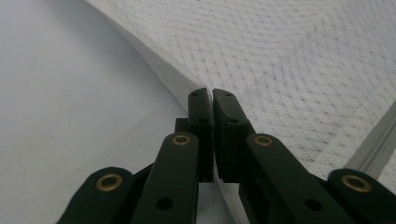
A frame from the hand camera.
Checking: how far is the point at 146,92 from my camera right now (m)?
0.124
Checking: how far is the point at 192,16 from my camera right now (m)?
0.167
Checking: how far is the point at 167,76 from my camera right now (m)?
0.119
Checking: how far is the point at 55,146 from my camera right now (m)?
0.112
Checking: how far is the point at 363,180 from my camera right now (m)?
0.062
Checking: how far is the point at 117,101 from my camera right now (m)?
0.123
